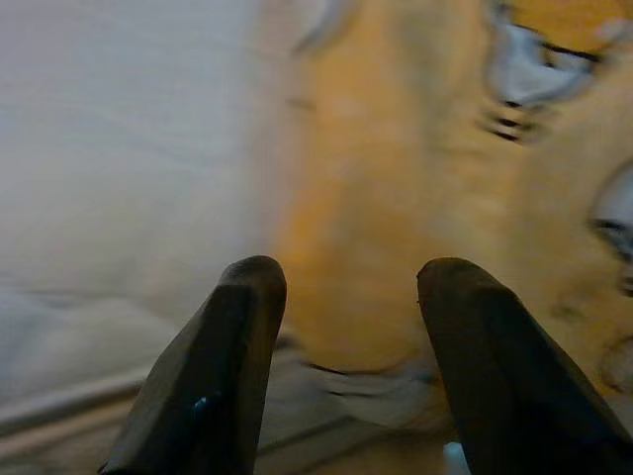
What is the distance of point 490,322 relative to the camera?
70 millimetres

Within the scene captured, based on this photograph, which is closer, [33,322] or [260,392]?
[260,392]

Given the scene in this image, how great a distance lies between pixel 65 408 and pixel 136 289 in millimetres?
65

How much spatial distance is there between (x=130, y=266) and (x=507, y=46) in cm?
26.4

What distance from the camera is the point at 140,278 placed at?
0.659 ft

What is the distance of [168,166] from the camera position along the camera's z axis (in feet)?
0.726

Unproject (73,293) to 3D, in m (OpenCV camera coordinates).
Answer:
(-0.122, 0.025, 0.195)

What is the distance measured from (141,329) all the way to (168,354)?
150mm

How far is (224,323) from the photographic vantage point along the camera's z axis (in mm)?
68

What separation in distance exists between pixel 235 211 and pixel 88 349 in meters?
0.099

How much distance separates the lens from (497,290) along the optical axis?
0.078 meters

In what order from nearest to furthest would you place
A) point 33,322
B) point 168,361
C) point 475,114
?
point 168,361, point 33,322, point 475,114

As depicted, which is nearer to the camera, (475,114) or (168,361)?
(168,361)

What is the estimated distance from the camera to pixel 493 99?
232mm

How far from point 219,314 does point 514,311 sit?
0.053 metres

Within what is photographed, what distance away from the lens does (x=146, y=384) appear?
65mm

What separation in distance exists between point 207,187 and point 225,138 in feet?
0.116

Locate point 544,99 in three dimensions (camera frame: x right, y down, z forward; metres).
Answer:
(0.137, -0.087, 0.240)

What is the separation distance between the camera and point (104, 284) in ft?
0.649

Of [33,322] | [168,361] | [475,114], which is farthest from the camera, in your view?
[475,114]

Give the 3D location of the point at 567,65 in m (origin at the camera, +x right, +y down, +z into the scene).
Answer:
(0.161, -0.116, 0.256)

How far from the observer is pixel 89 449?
19.1 cm

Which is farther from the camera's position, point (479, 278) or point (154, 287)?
point (154, 287)
